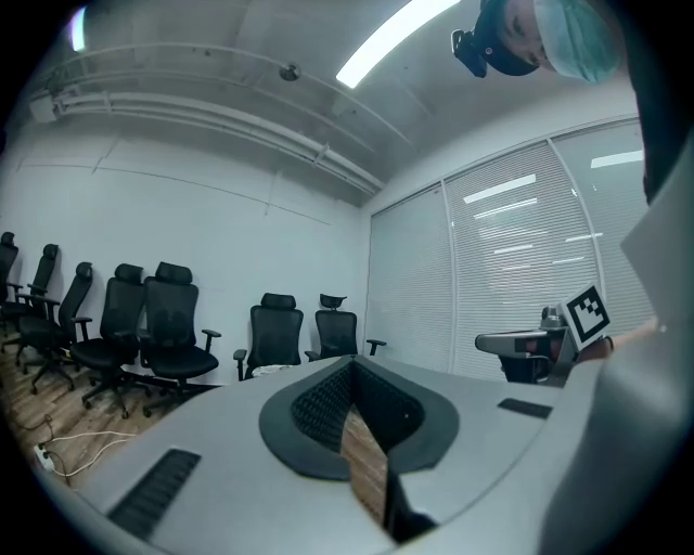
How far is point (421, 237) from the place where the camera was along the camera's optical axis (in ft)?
5.119

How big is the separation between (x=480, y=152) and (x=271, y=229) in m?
2.304

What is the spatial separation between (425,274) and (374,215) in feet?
3.843

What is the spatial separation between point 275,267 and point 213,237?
28.52 inches

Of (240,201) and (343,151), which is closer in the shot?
(240,201)

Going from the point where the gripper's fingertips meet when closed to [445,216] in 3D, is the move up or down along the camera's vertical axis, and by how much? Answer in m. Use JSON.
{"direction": "up", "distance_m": 0.619}

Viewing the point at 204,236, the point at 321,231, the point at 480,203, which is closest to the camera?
the point at 480,203

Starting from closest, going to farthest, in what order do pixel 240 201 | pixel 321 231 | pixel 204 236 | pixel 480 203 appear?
pixel 480 203 < pixel 204 236 < pixel 240 201 < pixel 321 231

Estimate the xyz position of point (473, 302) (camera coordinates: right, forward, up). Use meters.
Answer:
(0.962, 1.085, -0.209)

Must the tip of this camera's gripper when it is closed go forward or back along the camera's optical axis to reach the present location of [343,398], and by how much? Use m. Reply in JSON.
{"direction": "back", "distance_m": 0.019}

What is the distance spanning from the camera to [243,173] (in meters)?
1.550

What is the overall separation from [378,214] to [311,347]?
1921mm

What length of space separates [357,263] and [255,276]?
134.3 cm

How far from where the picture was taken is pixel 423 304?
4.704ft

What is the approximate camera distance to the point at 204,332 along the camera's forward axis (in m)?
1.065

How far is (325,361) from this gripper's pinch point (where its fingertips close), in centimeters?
2.6

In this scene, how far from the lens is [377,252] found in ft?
6.698

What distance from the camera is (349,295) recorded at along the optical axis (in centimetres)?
223.4

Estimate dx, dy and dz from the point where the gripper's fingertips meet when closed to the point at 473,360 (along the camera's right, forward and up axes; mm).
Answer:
(935, 878, -588)

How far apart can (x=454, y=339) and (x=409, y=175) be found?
1.887 metres

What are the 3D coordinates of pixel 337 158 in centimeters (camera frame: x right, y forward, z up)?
(-12.8, 166.5, 136.3)

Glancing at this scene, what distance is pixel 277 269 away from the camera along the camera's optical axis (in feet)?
5.635

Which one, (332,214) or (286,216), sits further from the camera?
(332,214)

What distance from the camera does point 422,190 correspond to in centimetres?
157.3

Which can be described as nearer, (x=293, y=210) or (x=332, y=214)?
(x=293, y=210)

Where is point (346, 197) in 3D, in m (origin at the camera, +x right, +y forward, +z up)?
(-0.037, 2.404, 1.218)

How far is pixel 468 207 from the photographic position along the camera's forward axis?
118.7cm
